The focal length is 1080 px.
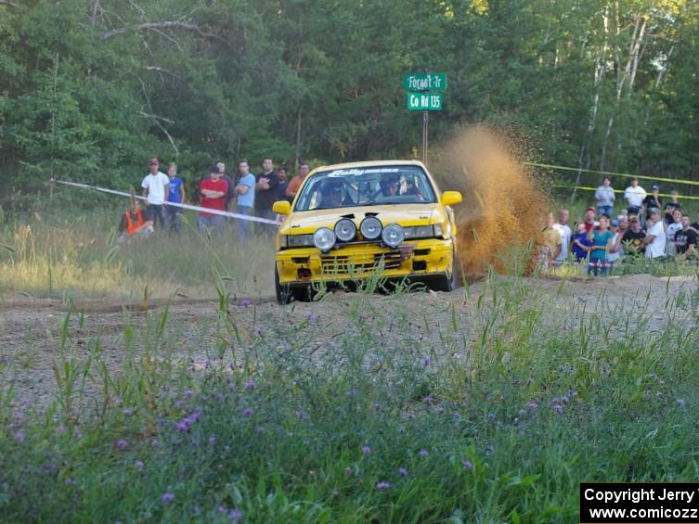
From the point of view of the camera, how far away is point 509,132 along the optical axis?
100ft

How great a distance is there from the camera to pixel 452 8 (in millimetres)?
39883

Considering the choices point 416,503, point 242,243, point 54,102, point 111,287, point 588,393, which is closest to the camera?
point 416,503

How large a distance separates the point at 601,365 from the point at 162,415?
10.4 ft

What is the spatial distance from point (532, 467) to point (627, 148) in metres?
44.3

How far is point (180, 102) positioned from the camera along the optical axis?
34598 millimetres

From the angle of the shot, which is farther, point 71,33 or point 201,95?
point 201,95

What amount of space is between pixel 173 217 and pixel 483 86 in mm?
20642

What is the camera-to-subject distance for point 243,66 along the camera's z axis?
115 ft

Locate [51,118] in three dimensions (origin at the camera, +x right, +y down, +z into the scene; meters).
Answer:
(-6.74, -3.26, 24.50)

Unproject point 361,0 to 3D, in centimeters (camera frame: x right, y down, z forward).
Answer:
(47, -1023, 4225)

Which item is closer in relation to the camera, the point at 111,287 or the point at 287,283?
the point at 287,283

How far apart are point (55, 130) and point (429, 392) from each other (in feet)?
64.7

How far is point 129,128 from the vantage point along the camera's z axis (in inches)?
1233

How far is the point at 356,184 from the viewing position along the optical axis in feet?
41.5

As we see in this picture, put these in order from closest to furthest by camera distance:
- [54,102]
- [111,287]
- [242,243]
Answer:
[111,287]
[242,243]
[54,102]

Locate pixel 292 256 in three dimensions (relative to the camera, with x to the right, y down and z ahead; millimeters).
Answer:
(-600, -59, 11449)

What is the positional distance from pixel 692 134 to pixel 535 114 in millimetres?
11943

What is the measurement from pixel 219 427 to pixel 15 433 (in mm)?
869

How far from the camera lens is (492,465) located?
17.3 ft

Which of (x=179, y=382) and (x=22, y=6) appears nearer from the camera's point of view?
(x=179, y=382)

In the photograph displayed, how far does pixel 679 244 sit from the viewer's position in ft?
64.8

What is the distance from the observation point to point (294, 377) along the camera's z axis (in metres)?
5.66
